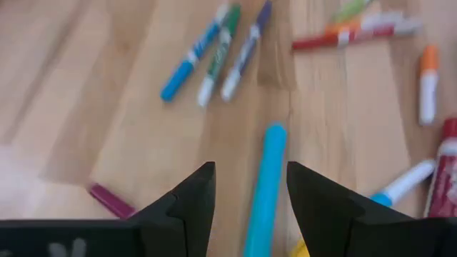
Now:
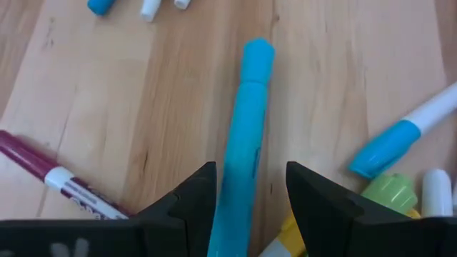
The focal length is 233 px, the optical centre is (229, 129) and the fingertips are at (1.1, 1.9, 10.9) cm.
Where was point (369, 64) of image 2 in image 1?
[359, 149]
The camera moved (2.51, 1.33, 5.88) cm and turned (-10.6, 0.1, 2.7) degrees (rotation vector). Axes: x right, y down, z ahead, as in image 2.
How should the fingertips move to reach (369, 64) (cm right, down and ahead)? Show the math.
Match in image 1: (359, 149)
Lens distortion: small
Without the rotation = (359, 149) rotated by (10.6, -0.1, -2.7) degrees = (359, 100)
Disparity in y = 100 − 64 = 36 px
Pixels from centre = 100 − 129 = -29 px
Depth = (focal length × move down − pixels from centre × move ahead) / disparity = (233 × 1.33 − (-29) × 5.88) / 36 = (309.89 − (-170.52)) / 36 = 480.41 / 36 = 13.3 cm
Right of the camera ≈ 8.1 cm
Down from the camera ≈ -3.8 cm
Offset = (right, down, depth) − fingertips = (8.1, -3.8, 13.3) − (1.1, 1.9, 10.9) = (7.0, -5.7, 2.4) cm
Is that point where the fingertips would close? no
